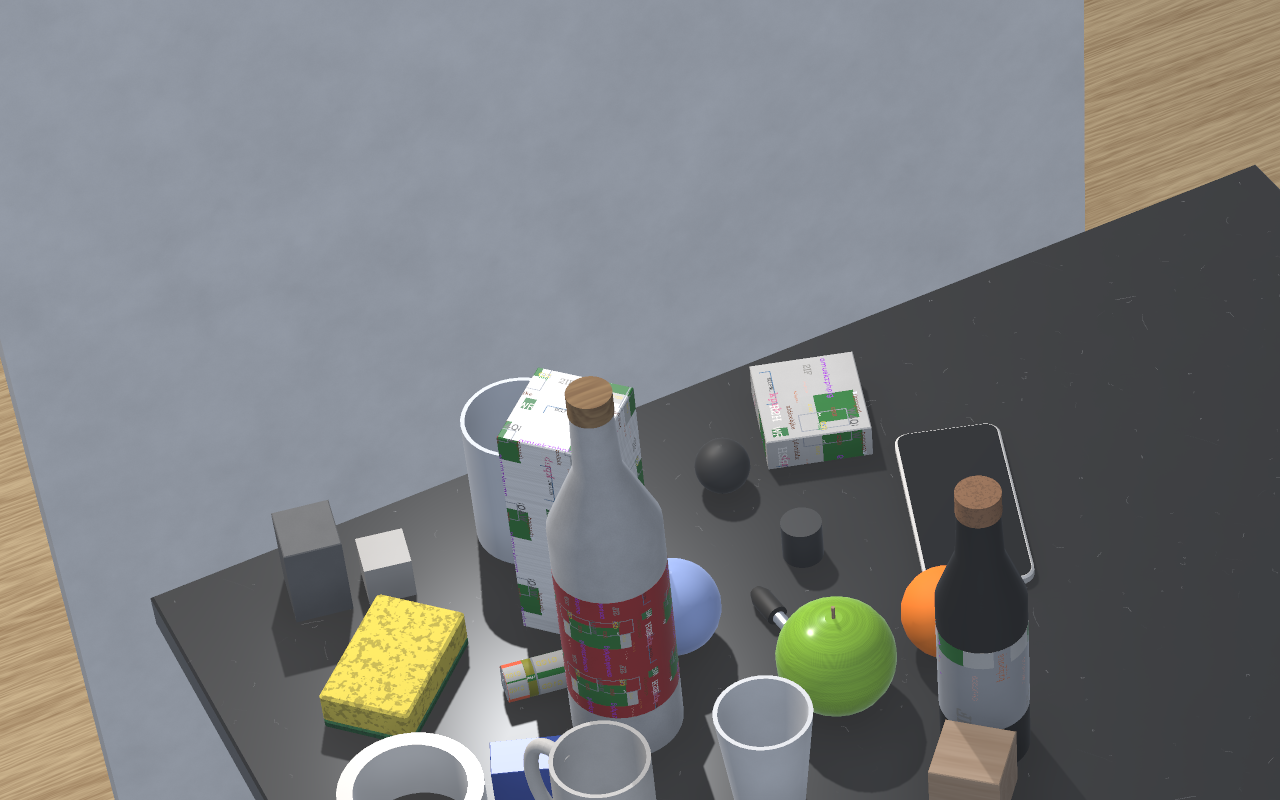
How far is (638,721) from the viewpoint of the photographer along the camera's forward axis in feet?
8.648

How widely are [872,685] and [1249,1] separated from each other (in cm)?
184.3

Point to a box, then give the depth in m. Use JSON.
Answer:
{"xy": [811, 410], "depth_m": 2.851}

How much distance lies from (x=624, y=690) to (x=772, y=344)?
77.8 centimetres

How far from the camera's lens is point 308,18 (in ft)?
9.559

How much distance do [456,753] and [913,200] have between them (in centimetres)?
88.2

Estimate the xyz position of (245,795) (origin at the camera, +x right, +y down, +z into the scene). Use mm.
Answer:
(-337, 338, 3390)

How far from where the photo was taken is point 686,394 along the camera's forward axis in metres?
2.914

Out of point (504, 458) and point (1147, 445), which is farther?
point (1147, 445)

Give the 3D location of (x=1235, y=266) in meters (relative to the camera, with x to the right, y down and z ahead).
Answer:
(0.445, -0.100, 2.968)

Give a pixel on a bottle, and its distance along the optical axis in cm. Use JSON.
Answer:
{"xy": [612, 580], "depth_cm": 254.3}

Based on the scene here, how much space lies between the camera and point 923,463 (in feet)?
9.284

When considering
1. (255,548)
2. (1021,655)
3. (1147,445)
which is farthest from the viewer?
(255,548)

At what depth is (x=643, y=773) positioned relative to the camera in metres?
2.498

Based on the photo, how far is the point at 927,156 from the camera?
3290 millimetres

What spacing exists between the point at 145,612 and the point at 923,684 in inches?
31.00

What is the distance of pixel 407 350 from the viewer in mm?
3160

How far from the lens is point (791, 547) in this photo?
2764 mm

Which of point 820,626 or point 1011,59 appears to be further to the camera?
point 1011,59
